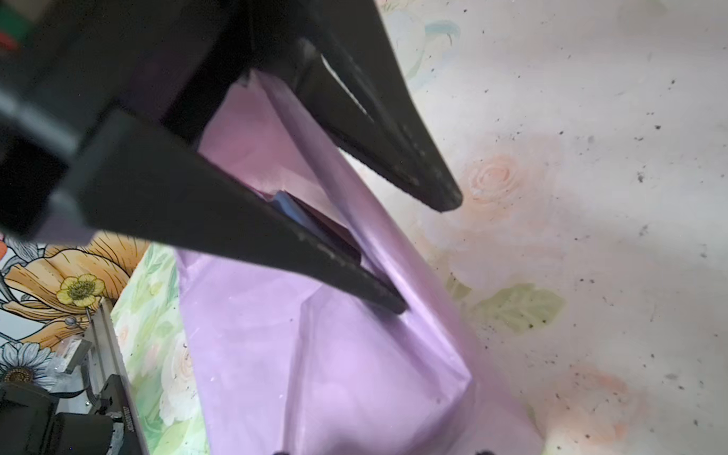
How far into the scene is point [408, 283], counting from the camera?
9.1 centimetres
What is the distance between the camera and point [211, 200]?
7.3 centimetres
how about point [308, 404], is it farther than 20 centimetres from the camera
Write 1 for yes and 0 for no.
0
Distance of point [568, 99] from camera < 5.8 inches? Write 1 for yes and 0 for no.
0
